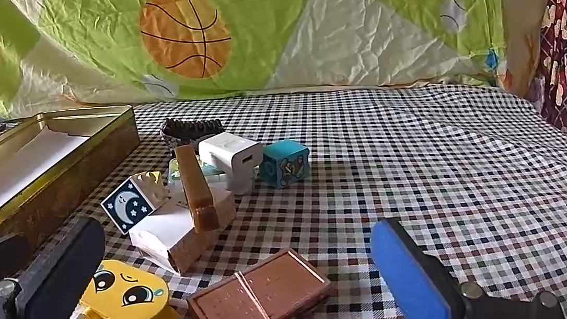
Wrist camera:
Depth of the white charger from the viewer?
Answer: That's 10.4 inches.
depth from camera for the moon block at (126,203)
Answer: It's 9.0 inches away.
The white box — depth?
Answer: Somewhere near 8.1 inches.
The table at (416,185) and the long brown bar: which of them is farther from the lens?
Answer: The more distant is the table.
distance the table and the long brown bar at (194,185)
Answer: Roughly 7.9 inches.
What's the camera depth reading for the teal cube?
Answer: Approximately 11.2 inches.
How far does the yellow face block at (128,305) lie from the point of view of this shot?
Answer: About 5.5 inches from the camera.
